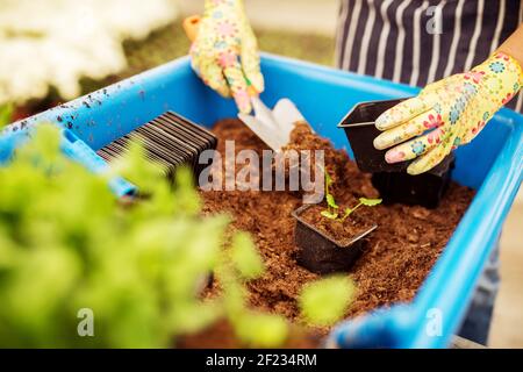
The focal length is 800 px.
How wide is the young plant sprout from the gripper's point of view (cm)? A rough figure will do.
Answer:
Maybe 6 cm.
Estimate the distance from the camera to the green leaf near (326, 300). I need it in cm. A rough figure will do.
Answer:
Its depth is about 59 cm.
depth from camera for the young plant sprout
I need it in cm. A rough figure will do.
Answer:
Maybe 90 cm.
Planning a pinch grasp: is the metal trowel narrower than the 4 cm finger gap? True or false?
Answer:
False.
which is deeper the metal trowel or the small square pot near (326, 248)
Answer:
I'd go with the metal trowel.
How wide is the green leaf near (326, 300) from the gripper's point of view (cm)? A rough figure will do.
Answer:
That'd be about 3 cm.
